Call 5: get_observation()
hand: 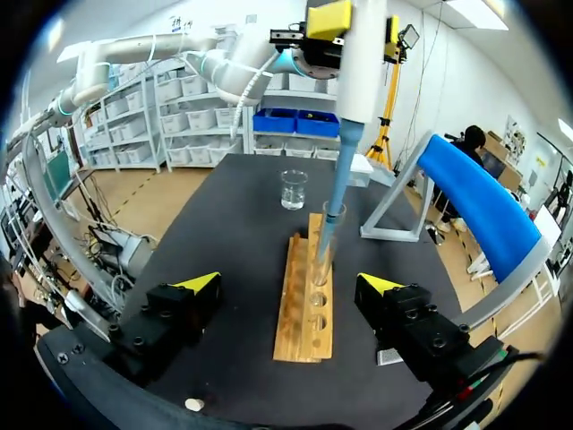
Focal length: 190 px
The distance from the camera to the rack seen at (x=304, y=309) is 0.20 m.
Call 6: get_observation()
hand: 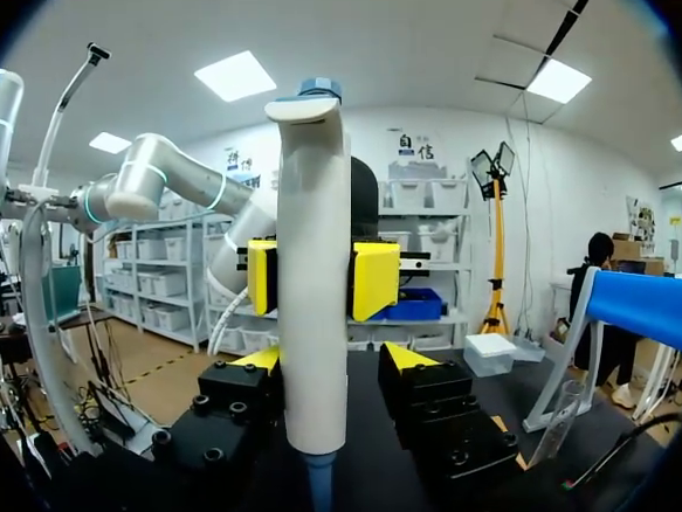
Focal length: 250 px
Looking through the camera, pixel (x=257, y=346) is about 1.98 m away.
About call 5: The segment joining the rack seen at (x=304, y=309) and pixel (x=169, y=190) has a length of 2.17 m.
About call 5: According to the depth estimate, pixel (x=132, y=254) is 0.77 m from the camera.
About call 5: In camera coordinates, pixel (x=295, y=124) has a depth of 1.71 m.
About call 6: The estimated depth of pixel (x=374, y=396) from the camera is 0.44 m.
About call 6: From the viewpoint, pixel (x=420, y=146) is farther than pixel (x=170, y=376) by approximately 0.72 m.
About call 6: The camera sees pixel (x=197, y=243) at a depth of 2.31 m.
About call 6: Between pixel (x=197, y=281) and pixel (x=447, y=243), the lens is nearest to pixel (x=447, y=243).
